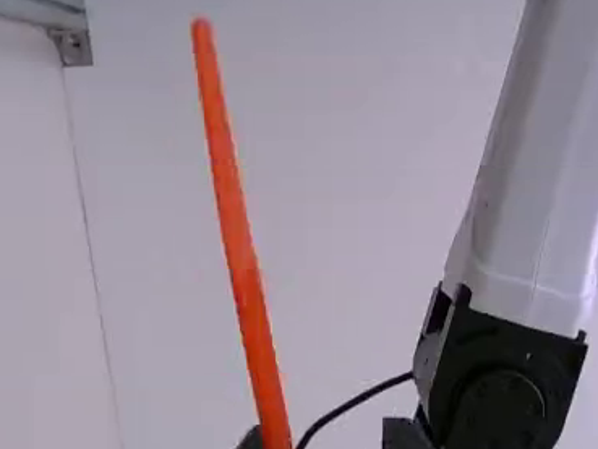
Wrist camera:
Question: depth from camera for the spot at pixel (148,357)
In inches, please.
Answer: The depth is 33.7 inches.

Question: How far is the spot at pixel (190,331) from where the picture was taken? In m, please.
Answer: It's roughly 0.845 meters from the lens.

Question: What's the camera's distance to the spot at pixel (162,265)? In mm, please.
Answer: 829 millimeters.

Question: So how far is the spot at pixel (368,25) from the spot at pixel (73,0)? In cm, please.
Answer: About 34.5 centimeters, straight-line.

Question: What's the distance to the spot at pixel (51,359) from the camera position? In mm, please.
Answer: It's roughly 708 millimeters from the lens.

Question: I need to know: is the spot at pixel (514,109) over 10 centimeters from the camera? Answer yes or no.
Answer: yes

